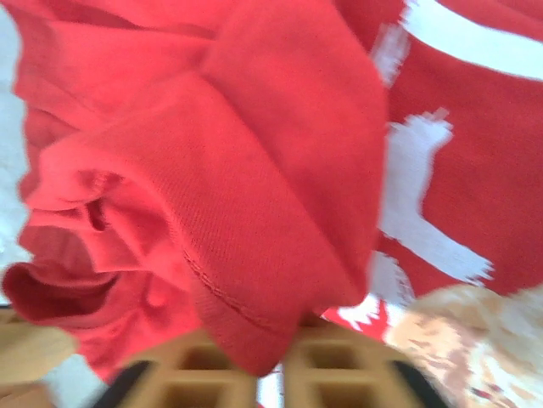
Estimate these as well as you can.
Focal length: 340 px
(1) Before approaching the red cloth at (202, 183), how far must I move horizontally and vertically to be lined up, in centimeters? Count right and up as positive.
Solution: [-1.6, 4.2]
(2) depth of the red cloth at (202, 183)
Report lengths in centimeters.
Solution: 7.6
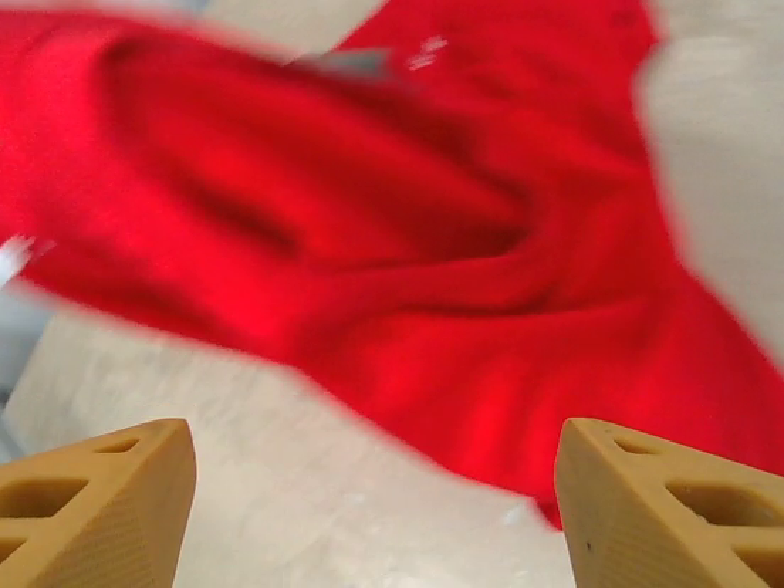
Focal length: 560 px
(3) depth of the red cloth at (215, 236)
Report lengths in centimeters.
Solution: 17.4
